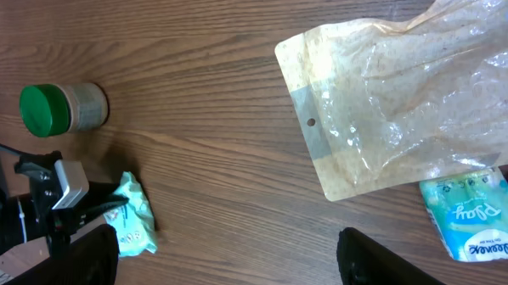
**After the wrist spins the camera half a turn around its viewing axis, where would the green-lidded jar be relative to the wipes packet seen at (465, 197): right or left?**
Right

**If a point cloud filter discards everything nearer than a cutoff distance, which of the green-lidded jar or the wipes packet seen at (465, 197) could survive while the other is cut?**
The green-lidded jar

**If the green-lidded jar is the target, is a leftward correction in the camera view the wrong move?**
No

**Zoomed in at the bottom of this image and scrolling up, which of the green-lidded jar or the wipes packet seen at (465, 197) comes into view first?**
The wipes packet

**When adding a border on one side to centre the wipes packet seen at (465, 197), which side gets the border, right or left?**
Right

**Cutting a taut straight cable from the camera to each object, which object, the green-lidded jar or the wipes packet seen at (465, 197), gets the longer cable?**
The green-lidded jar

